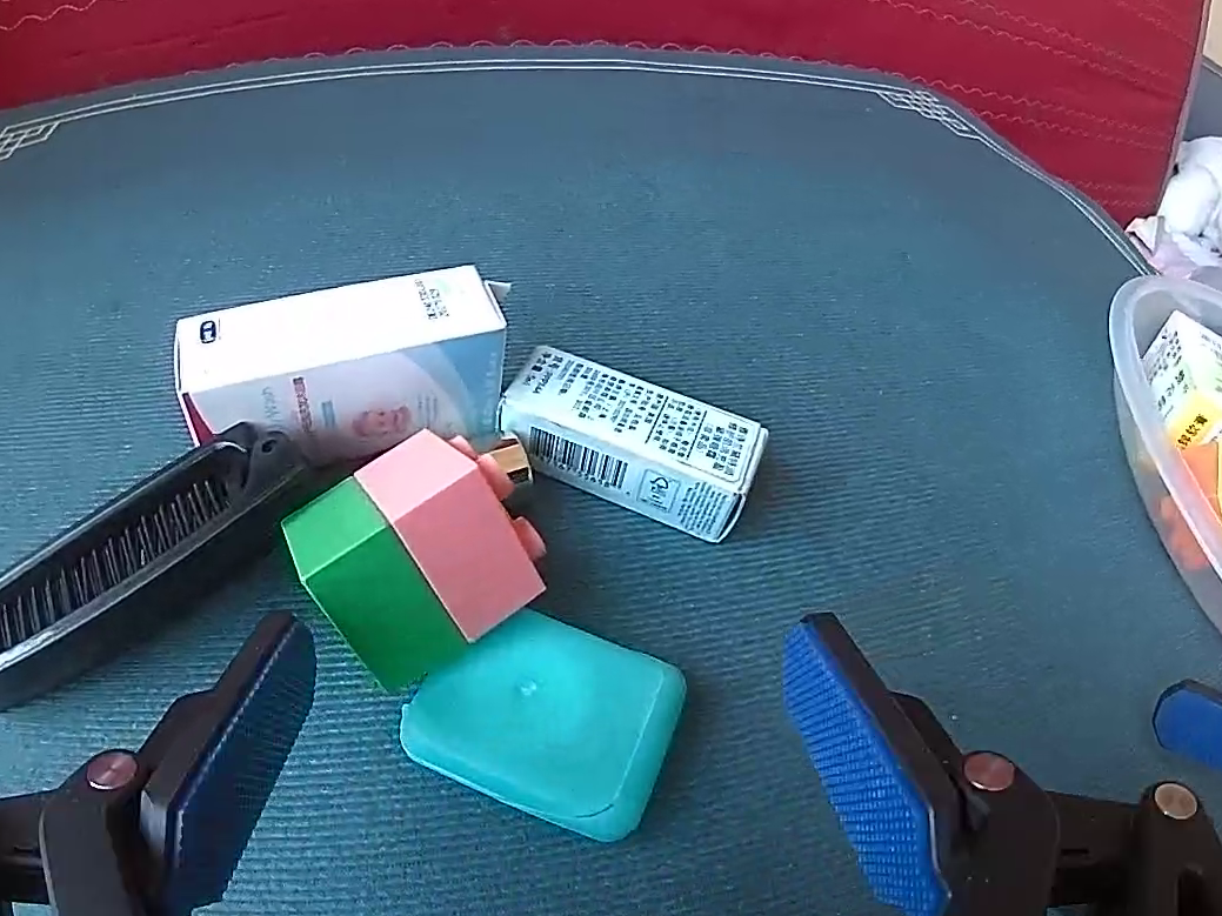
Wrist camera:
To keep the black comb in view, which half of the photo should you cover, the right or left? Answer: right
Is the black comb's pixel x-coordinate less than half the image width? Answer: yes
